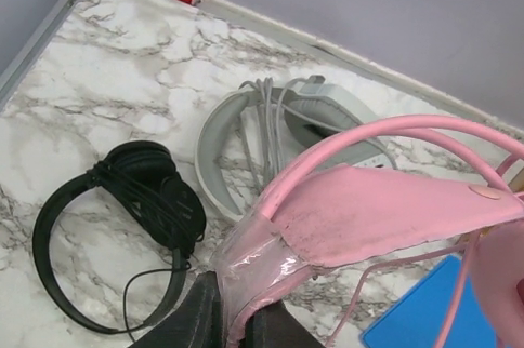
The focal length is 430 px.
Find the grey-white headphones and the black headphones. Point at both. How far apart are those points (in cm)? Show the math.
Grey-white headphones: pixel (318, 109), depth ≈ 43.8 cm
Black headphones: pixel (139, 174), depth ≈ 40.0 cm
Offset across the image ≈ 18.9 cm
Depth offset = 43.8 - 40.0 = 3.8 cm
Straight-line distance = √(offset across the image² + depth offset²) = √(18.9² + 3.8²) = 19.3 cm
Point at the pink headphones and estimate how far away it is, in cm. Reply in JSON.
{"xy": [316, 223], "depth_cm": 12.1}
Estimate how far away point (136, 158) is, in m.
0.40
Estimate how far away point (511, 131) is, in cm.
59.2
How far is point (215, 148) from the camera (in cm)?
45.9
